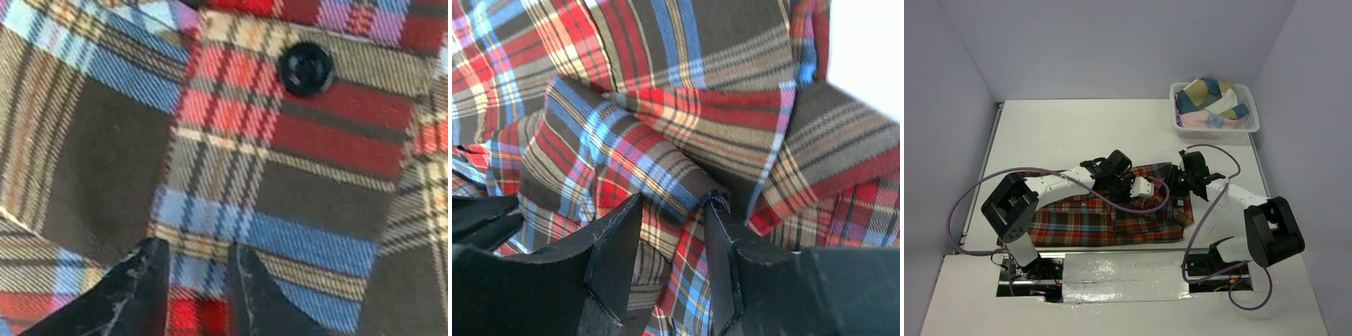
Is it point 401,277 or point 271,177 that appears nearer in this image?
point 271,177

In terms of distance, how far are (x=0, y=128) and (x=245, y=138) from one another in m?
0.06

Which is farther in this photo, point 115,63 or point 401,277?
point 401,277

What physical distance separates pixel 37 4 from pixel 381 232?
0.312 ft

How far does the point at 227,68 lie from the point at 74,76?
0.117ft

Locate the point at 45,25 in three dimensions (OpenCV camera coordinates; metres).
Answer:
(-0.041, -0.033, 0.149)

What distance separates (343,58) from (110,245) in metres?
0.07

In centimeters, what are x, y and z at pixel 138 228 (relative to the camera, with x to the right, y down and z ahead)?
(-2.1, 1.5, 15.6)

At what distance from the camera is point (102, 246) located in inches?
6.23

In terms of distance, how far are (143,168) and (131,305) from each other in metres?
0.05

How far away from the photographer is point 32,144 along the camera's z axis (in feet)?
0.51

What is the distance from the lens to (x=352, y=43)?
14.8 centimetres

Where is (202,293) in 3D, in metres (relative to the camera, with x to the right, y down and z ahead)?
(-0.005, 0.031, 0.157)

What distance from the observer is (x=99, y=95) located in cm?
15.1

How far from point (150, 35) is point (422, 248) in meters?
0.09

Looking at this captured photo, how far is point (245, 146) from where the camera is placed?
0.15 meters

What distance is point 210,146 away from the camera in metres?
0.15

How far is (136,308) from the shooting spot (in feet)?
0.38

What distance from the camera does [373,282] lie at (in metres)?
0.17

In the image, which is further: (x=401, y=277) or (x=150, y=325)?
(x=401, y=277)

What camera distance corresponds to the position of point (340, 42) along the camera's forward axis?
0.15 meters
